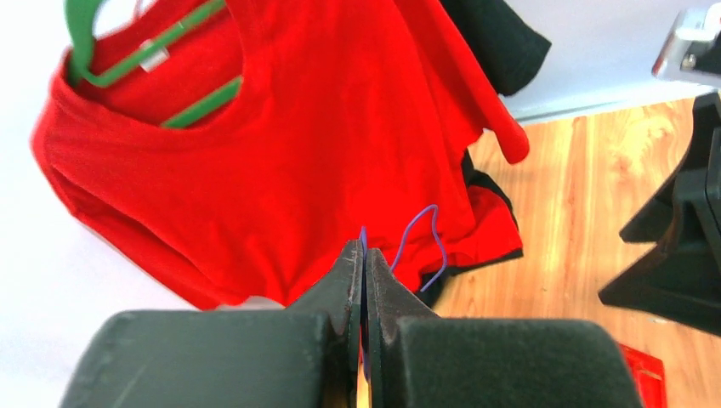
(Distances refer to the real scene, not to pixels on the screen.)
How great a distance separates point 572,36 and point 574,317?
0.394m

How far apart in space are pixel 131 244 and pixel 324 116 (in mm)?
286

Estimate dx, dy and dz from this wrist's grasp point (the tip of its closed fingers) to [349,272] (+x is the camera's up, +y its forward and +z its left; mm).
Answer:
(-1, -39, 4)

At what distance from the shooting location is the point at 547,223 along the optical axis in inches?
18.27

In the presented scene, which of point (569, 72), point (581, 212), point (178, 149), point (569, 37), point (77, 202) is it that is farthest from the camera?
point (569, 72)

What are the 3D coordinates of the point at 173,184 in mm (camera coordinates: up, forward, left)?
(25, 405, 214)

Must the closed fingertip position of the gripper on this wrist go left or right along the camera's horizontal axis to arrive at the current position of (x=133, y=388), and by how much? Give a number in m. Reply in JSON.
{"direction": "left", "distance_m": 0.019}

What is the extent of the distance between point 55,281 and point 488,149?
0.598 meters

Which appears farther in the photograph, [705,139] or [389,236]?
[389,236]

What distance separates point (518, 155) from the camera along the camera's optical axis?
1.359ft

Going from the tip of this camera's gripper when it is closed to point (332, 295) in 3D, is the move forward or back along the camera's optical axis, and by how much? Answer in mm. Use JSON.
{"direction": "back", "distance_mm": 58}

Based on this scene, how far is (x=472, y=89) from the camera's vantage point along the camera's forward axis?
14.43 inches

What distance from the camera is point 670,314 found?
0.735 feet

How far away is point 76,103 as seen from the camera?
32.2 cm

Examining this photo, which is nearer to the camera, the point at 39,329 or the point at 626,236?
the point at 626,236

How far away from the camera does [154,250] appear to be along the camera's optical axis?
1.500 ft

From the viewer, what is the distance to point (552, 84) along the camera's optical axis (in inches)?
23.54

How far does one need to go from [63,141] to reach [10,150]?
3.51 inches

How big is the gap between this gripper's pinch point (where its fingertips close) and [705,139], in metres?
0.227

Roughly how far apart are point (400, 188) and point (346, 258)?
342mm

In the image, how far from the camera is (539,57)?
354 millimetres

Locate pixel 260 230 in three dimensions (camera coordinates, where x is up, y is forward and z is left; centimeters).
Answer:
(-3.1, 48.8, 14.1)

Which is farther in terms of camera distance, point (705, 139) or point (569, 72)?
point (569, 72)

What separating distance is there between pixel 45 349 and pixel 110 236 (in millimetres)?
134

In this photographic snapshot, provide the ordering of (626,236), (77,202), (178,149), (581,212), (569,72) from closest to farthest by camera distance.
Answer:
(626,236) < (178,149) < (77,202) < (581,212) < (569,72)

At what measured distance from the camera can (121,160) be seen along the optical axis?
371 millimetres

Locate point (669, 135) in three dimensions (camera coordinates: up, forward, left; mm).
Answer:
(88, 440, -367)
